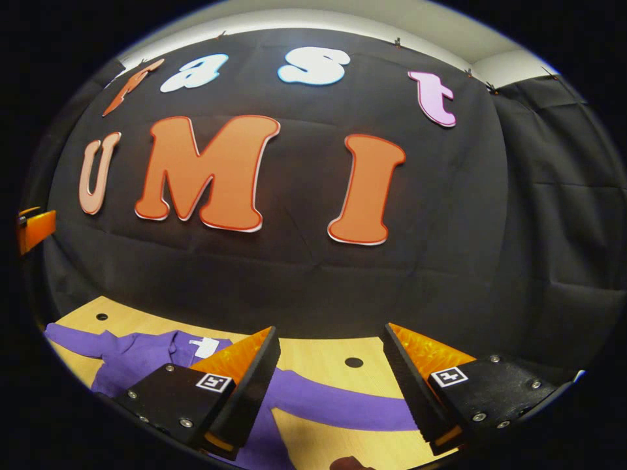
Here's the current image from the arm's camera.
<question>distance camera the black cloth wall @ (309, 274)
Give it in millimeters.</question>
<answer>About 527 millimeters</answer>
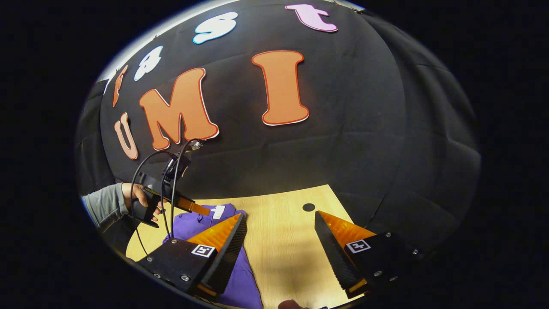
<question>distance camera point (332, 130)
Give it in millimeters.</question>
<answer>About 484 millimeters</answer>
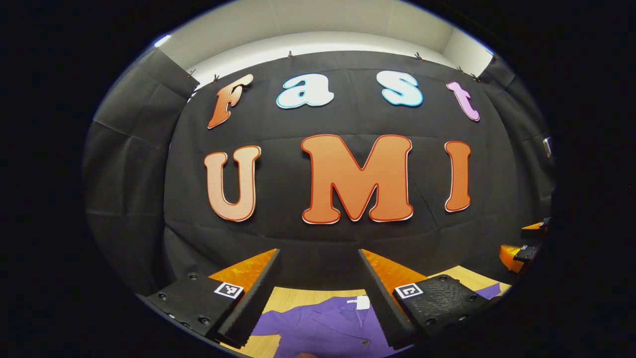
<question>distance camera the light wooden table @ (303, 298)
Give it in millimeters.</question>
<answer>About 522 millimeters</answer>
